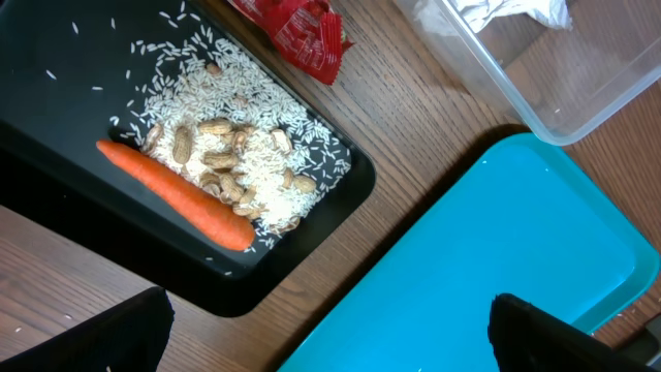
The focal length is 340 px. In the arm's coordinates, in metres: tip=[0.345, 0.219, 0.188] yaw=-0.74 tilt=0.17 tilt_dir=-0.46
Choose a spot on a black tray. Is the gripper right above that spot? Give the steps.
Black tray: pixel (54, 118)
Where the gripper would land: (293, 135)
Gap right in the image ≈ -0.170 m
Gap up in the image ≈ 0.018 m
Image right, in the arm's axes = (cos(yaw), sin(yaw)) = (cos(-0.74), sin(-0.74)) = (0.738, -0.674)
Image up, in the arm's axes = (-sin(yaw), cos(yaw)) = (0.674, 0.738)
Move = gap right × image right + gap up × image up = -0.170 × (0.738, -0.674) + 0.018 × (0.674, 0.738) = (-0.113, 0.128) m
Goal = tip + move = (0.345, 0.219) + (-0.113, 0.128) = (0.232, 0.347) m
Distance to move = √((-0.113)² + 0.128²) = 0.171 m
Lined up (within 0.02 m)? 0.171 ≥ 0.02, so no
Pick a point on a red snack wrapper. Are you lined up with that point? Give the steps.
Red snack wrapper: pixel (302, 25)
Where the gripper would land: (293, 135)
Gap right in the image ≈ 0.007 m
Gap up in the image ≈ 0.078 m
Image right, in the arm's axes = (cos(yaw), sin(yaw)) = (cos(-0.74), sin(-0.74)) = (0.738, -0.674)
Image up, in the arm's axes = (-sin(yaw), cos(yaw)) = (0.674, 0.738)
Move = gap right × image right + gap up × image up = 0.007 × (0.738, -0.674) + 0.078 × (0.674, 0.738) = (0.058, 0.053) m
Goal = tip + move = (0.345, 0.219) + (0.058, 0.053) = (0.403, 0.272) m
Distance to move = √(0.058² + 0.053²) = 0.079 m
Lined up (within 0.02 m)? 0.079 ≥ 0.02, so no
